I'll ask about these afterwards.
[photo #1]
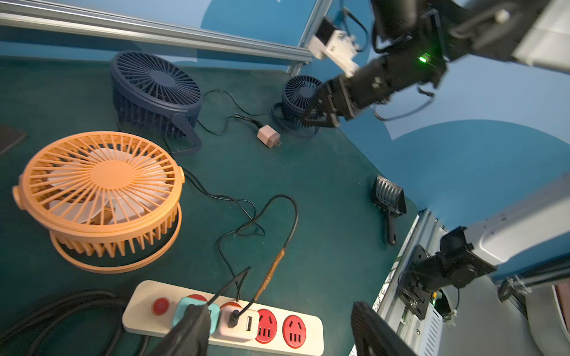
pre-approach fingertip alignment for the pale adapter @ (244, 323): 4.0 centimeters left; 13.0 centimeters down.
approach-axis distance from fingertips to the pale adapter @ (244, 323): 6.9 centimeters.
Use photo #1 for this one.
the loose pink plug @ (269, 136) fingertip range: 41.2 centimeters.
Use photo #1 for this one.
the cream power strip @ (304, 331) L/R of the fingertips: Right.
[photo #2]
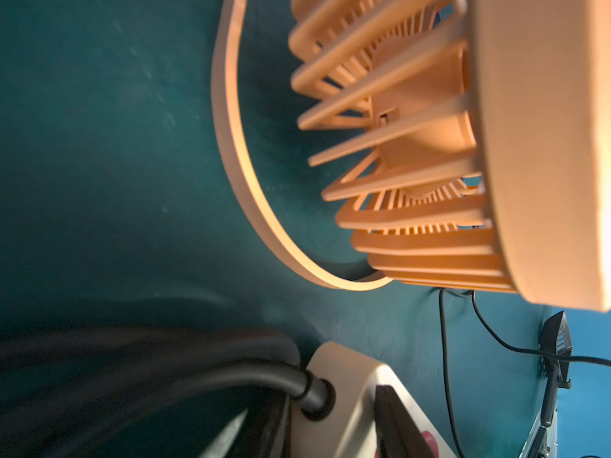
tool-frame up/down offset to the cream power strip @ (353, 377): 0.8 centimeters up.
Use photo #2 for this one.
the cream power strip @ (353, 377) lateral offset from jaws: 0.6 centimeters right.
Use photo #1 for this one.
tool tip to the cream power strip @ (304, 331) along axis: 9.9 centimeters.
